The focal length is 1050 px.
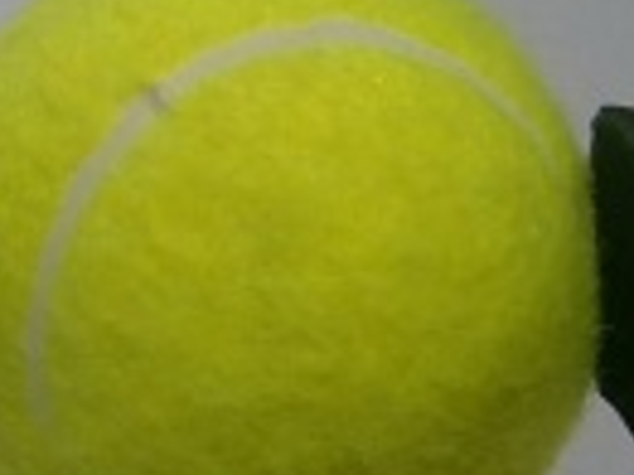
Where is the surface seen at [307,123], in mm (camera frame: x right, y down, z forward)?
(-1, -7, 69)

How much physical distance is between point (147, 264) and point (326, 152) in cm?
1.4

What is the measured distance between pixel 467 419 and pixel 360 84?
0.079 ft

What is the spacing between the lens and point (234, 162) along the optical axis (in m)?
0.067

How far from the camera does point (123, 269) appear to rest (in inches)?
2.65

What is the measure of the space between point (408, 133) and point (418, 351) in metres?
0.014

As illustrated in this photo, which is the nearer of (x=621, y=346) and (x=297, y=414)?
(x=297, y=414)

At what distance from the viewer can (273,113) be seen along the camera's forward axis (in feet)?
0.225

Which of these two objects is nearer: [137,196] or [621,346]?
[137,196]

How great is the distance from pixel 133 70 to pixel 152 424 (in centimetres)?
2.3

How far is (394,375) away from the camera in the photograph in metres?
0.070

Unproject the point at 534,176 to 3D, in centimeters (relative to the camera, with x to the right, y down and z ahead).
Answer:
(1.5, -0.4, 7.8)

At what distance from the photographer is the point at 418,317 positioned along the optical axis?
7.0 cm

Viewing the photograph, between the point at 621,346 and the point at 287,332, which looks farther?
the point at 621,346

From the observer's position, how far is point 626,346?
100 millimetres

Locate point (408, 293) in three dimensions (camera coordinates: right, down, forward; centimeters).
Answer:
(0.6, 0.4, 7.0)

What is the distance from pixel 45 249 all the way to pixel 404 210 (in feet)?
0.078

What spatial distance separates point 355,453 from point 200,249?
0.057 feet

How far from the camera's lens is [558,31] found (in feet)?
0.856

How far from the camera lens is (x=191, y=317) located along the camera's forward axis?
6.7cm

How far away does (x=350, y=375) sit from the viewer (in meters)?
0.069
